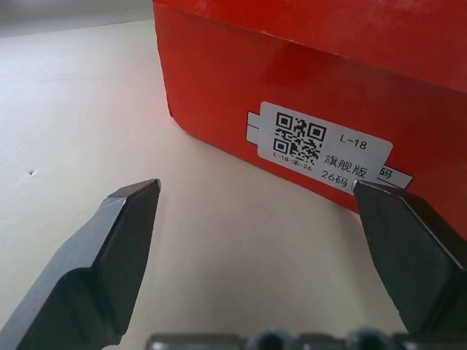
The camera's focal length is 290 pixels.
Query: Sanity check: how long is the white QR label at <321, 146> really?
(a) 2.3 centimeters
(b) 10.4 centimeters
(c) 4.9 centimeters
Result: c
